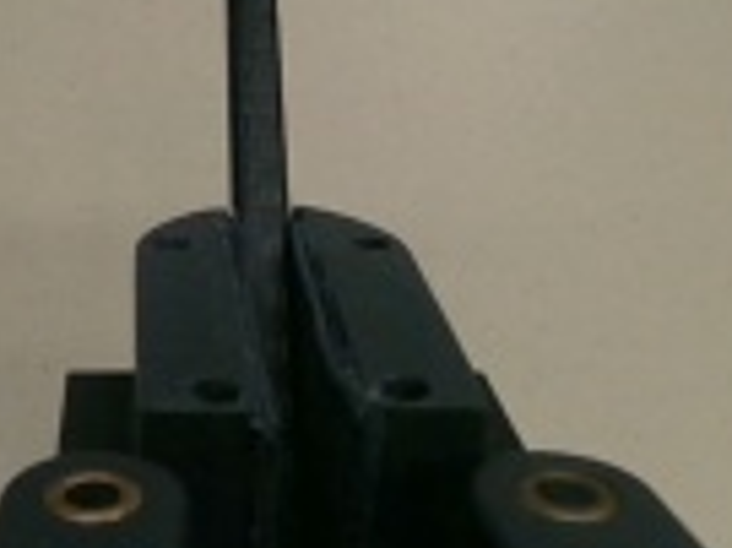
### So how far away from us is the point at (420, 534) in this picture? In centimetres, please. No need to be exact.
That's 8 centimetres.

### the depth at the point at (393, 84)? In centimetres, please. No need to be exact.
Roughly 20 centimetres from the viewpoint.

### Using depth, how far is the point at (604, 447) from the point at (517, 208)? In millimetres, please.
Roughly 43 millimetres in a straight line.

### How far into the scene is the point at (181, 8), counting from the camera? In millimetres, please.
Its depth is about 202 millimetres.

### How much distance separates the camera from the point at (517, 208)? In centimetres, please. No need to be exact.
About 19 centimetres from the camera.

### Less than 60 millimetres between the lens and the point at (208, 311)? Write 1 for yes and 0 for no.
0

